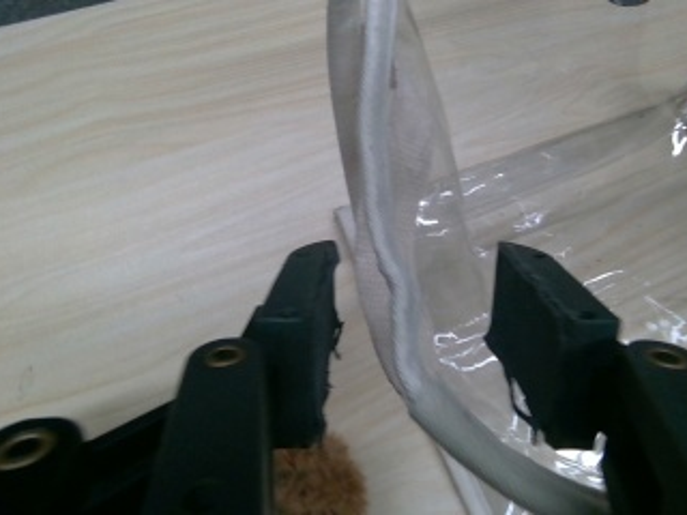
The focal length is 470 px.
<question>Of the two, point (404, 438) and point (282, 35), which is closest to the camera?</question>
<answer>Point (404, 438).</answer>
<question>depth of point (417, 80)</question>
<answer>30.0 centimetres.</answer>
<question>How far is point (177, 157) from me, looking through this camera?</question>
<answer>28.4 centimetres.</answer>
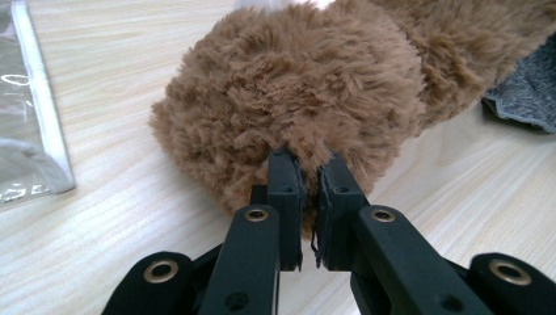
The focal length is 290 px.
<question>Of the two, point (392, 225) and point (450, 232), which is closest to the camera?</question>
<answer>Point (392, 225).</answer>
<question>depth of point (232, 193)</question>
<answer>12.5 centimetres.</answer>
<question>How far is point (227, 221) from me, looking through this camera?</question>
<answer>17.7 centimetres.</answer>
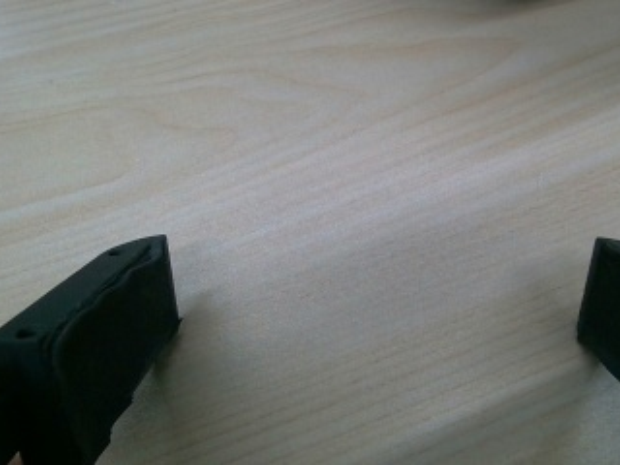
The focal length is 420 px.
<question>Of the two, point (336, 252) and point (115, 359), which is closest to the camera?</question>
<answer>Point (115, 359).</answer>
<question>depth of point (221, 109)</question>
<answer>12.9 centimetres.</answer>
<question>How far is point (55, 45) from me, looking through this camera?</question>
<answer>14.6 centimetres.</answer>
